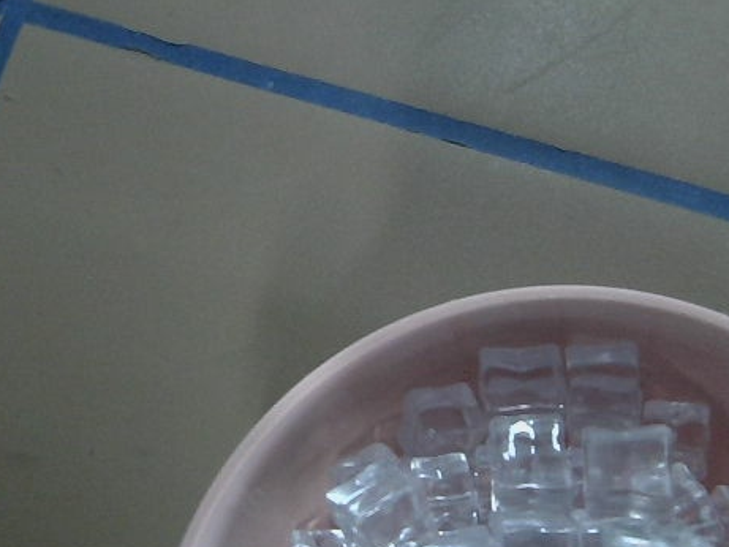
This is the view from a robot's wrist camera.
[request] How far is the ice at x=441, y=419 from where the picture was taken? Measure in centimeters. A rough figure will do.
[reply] Approx. 23cm.
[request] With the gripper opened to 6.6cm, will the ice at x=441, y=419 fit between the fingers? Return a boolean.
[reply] True
